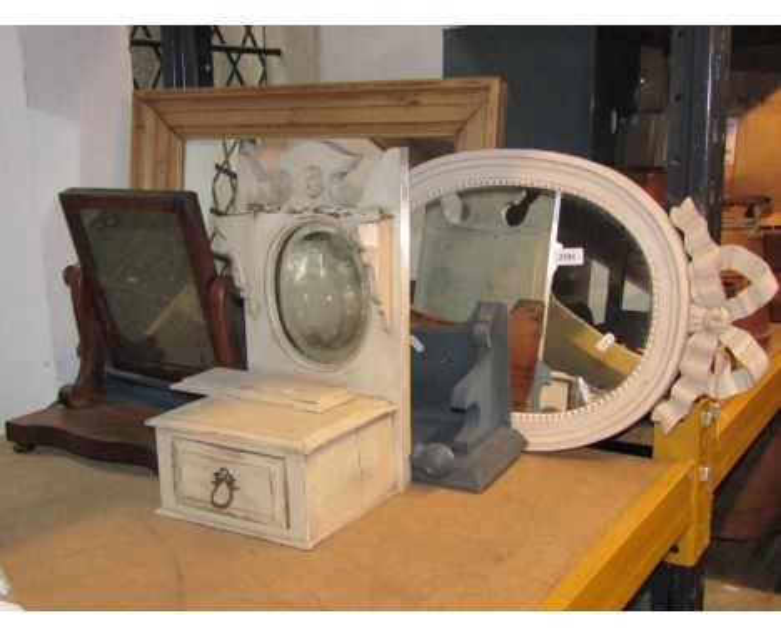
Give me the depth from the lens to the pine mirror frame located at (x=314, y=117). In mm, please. 2666
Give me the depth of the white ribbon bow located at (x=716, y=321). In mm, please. 2195
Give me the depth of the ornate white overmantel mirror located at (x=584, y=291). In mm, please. 2375
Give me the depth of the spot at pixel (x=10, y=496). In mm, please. 2240
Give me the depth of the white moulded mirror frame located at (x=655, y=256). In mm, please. 2265
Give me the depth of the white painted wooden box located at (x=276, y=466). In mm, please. 1996
